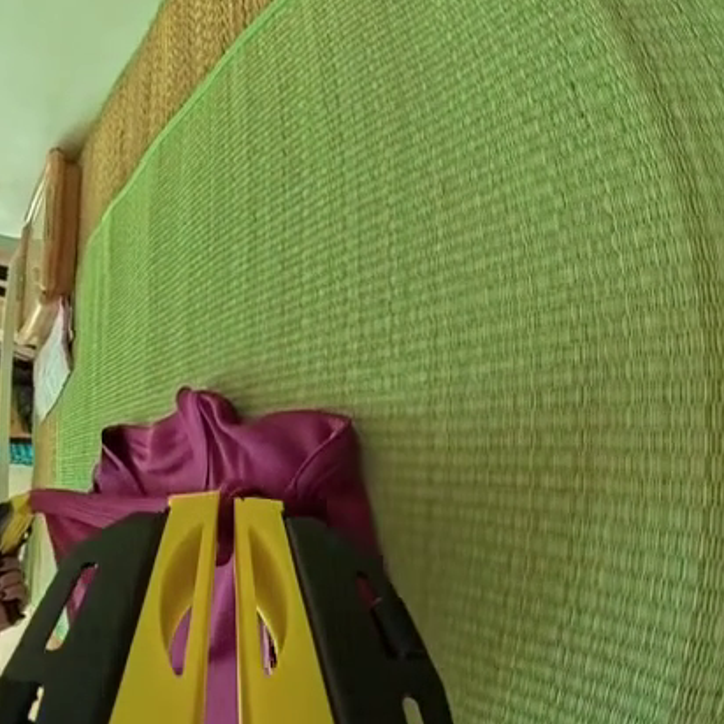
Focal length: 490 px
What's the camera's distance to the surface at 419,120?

0.273 m

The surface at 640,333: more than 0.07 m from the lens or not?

Yes

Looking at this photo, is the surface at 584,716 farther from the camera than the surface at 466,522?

No

